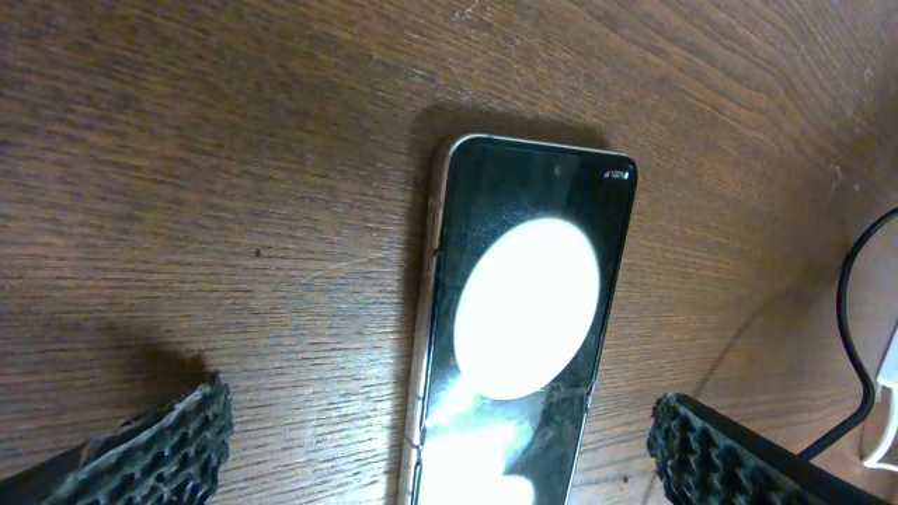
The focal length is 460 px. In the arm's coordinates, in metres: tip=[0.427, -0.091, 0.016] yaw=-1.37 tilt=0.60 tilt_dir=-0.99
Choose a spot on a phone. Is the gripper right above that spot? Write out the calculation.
Phone: pixel (531, 198)
Spot straight below the gripper: (384, 357)
Gap right in the picture ≈ 0.039 m
Gap up in the picture ≈ 0.041 m
Picture right, in the arm's axes = (cos(yaw), sin(yaw)) = (cos(-1.37), sin(-1.37)) = (0.199, -0.980)
Picture up, in the arm's axes = (-sin(yaw), cos(yaw)) = (0.980, 0.199)
Move = gap right × picture right + gap up × picture up = 0.039 × (0.199, -0.980) + 0.041 × (0.980, 0.199) = (0.048, -0.030) m
Target = tip + move = (0.427, -0.091) + (0.048, -0.030) = (0.475, -0.121) m
Distance to move = √(0.048² + (-0.030)²) = 0.057 m
Lined up (within 0.02 m)? 0.057 ≥ 0.02, so no
